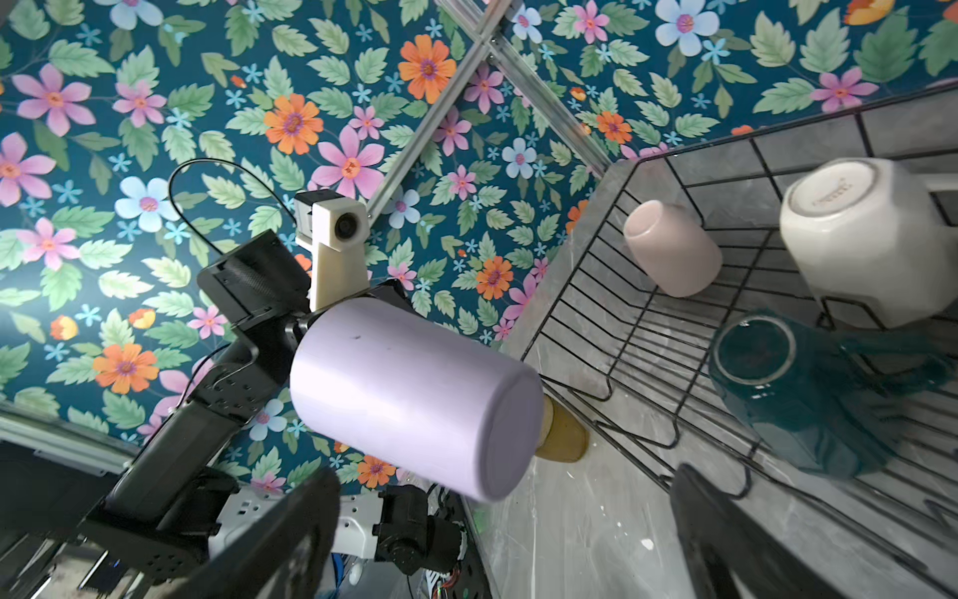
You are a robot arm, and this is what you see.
Q: How far forward of the tool tip is the pale pink mug at (x=676, y=252), along the tool axis? No need to be exact.
A: 31 cm.
Q: Is the pale pink mug at (x=676, y=252) left or right of the gripper, and by how much? No need to be exact.
A: Right 21 cm.
Q: So is the lilac tumbler at (x=397, y=388) left of the fingers, or right of them?
A: Left.
